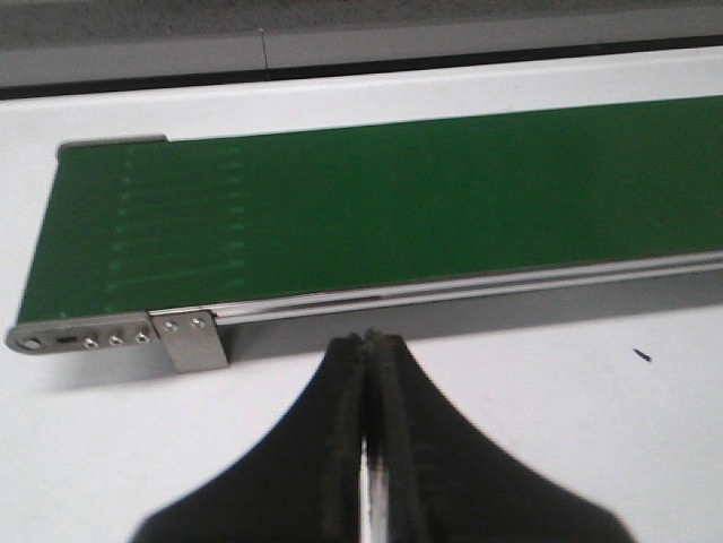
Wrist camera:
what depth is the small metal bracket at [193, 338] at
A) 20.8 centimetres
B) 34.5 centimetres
B
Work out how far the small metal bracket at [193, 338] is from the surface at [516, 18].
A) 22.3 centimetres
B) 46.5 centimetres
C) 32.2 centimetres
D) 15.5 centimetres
B
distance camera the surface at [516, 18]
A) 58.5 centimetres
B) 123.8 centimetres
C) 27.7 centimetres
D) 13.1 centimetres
A
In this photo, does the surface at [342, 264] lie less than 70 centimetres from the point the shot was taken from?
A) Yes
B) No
A
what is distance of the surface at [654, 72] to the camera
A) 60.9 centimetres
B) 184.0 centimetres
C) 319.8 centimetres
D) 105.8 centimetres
A
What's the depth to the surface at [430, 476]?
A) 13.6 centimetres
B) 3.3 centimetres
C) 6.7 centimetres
C
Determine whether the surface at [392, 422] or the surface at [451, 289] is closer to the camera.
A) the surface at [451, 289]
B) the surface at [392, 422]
B
